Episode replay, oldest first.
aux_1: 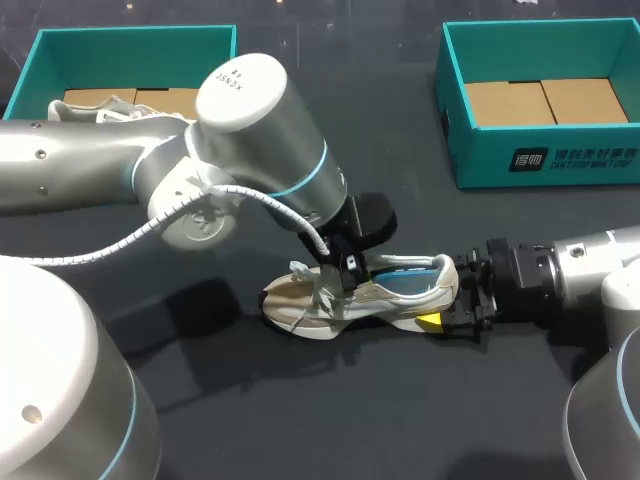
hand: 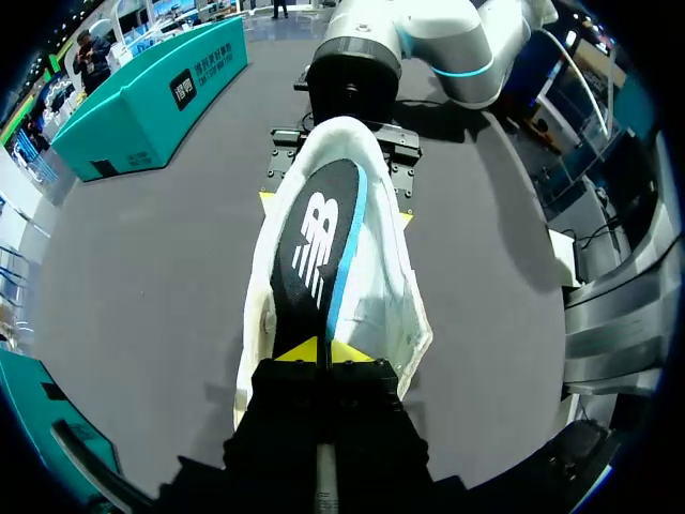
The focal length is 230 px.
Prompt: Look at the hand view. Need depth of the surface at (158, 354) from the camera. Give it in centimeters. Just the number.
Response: 15.8

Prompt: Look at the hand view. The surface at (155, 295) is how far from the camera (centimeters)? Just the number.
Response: 18.1

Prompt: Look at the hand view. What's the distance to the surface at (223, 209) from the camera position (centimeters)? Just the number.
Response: 22.2

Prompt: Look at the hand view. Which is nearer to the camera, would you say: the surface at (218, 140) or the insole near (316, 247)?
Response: insole near (316, 247)

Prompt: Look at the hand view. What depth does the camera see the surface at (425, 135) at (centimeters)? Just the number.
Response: 29.3

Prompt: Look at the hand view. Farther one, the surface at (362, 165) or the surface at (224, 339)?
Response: surface at (224, 339)

